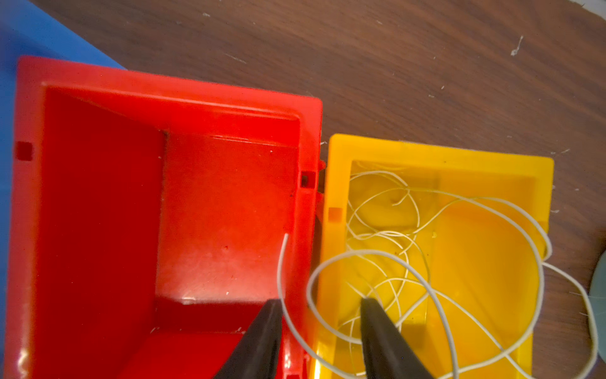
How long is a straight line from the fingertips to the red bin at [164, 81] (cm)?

11.7 cm

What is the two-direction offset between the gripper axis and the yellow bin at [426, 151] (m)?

0.061 m to the right, 0.054 m up

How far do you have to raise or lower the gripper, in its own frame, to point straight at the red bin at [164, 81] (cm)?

8.6 cm up

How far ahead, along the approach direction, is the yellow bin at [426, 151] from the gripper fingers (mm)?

49 mm

